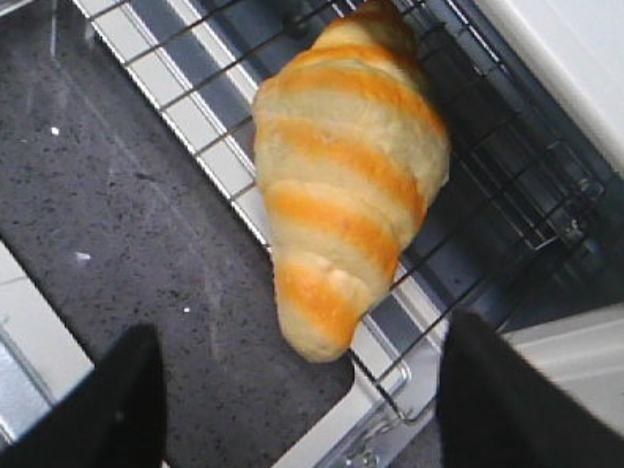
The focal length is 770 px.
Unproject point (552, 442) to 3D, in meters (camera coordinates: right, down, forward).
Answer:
(0.024, 0.021, 0.080)

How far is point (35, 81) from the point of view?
35.9 cm

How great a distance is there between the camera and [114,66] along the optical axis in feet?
1.242

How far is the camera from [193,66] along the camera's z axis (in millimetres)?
349

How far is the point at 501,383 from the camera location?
0.092 m

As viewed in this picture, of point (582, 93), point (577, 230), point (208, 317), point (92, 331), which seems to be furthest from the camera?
point (577, 230)

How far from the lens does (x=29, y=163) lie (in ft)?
1.137

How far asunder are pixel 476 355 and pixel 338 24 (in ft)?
0.766

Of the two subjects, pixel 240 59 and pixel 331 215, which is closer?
pixel 331 215

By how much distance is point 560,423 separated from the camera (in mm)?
84

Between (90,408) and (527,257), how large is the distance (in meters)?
0.333

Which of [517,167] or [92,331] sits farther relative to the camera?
[517,167]

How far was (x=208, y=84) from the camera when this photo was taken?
34.9 cm

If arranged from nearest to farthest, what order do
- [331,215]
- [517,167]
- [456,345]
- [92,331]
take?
[456,345] → [331,215] → [92,331] → [517,167]

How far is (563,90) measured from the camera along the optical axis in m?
0.218

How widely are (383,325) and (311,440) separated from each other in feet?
0.194

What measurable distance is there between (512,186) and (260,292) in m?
0.148

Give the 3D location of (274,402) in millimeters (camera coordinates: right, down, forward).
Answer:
(-17, 77, 365)

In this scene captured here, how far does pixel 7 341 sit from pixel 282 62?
0.178m

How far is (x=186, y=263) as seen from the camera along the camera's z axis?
0.365 metres

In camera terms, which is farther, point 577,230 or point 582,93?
point 577,230

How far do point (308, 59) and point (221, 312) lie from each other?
0.431 ft

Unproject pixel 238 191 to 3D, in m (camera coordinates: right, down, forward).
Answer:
(-0.031, -0.018, 0.323)
